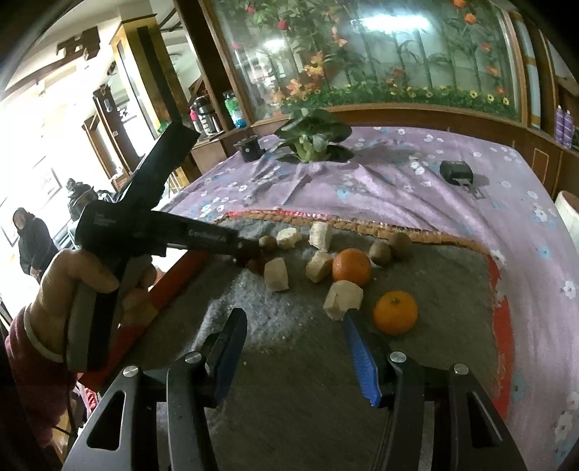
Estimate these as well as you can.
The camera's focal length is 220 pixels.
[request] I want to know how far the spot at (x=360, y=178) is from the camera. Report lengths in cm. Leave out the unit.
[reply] 33.2
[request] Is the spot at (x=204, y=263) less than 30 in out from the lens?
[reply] yep
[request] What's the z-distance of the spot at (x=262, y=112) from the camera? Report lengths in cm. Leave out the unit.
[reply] 133.4
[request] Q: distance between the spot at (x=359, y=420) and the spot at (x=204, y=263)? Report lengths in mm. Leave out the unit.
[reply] 247
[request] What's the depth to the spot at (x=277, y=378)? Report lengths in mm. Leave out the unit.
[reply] 152
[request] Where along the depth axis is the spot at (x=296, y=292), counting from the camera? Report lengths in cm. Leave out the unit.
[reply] 20.7
